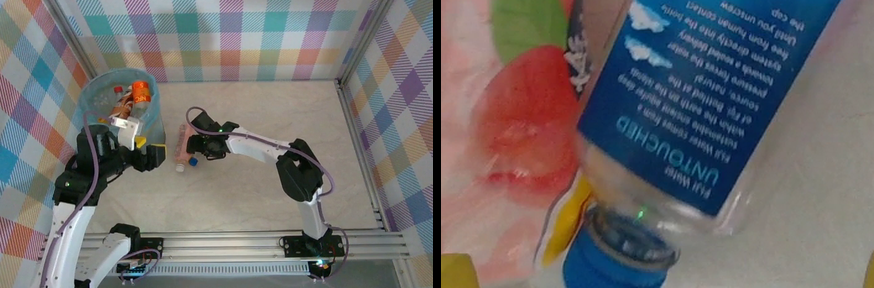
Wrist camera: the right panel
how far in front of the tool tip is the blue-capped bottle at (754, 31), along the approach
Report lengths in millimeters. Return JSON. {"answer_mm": 28}
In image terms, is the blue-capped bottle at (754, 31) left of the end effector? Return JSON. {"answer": false}
